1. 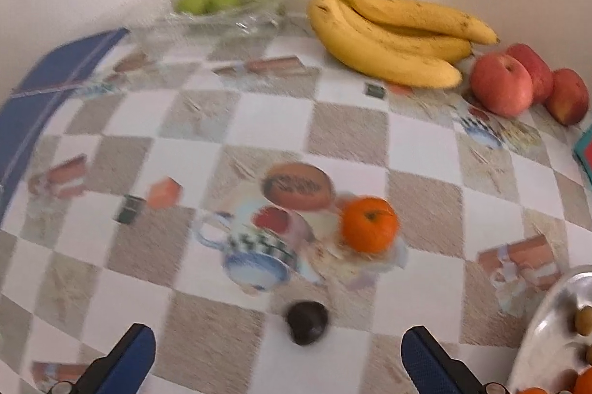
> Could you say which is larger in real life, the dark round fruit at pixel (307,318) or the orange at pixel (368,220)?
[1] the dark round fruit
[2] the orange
[2] the orange
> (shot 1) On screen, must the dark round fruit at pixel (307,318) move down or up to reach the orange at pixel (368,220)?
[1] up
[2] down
[1] up
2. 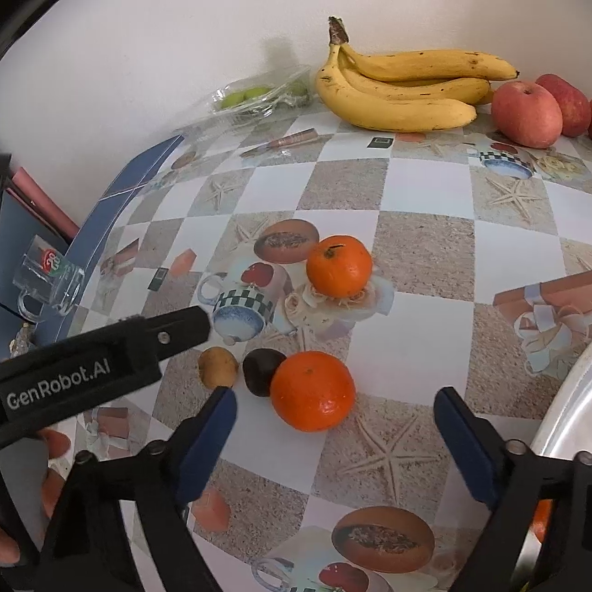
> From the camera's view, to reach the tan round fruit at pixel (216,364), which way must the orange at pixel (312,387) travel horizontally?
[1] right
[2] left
[2] left
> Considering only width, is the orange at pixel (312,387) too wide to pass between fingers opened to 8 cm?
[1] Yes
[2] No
[2] No
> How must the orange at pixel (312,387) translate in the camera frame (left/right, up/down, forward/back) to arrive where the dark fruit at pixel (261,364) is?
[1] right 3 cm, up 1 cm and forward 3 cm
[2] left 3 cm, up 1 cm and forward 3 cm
[2] left 3 cm, up 1 cm and forward 3 cm
